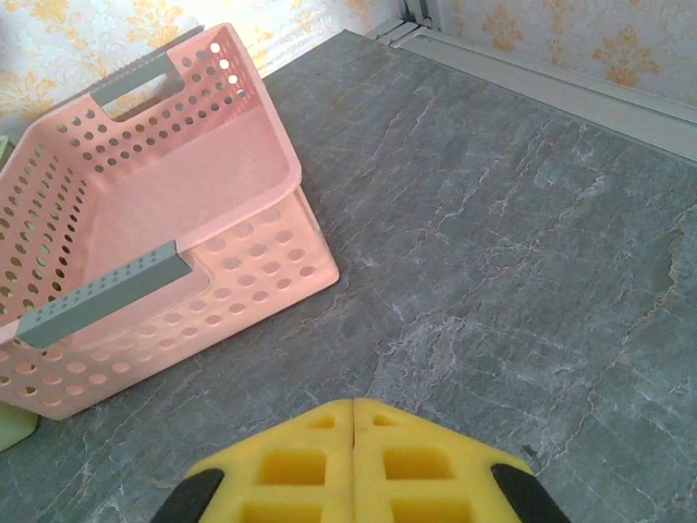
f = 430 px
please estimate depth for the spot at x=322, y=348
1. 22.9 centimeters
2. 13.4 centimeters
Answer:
1
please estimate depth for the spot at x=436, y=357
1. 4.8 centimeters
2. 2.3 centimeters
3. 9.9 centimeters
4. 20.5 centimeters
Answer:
4
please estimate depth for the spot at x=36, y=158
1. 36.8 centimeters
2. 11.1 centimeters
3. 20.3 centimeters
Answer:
1
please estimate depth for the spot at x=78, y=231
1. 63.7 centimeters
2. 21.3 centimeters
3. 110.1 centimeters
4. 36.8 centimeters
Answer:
4
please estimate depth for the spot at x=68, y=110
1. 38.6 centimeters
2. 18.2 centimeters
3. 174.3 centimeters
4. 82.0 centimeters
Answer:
1
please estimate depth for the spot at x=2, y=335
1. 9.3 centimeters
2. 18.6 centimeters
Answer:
2
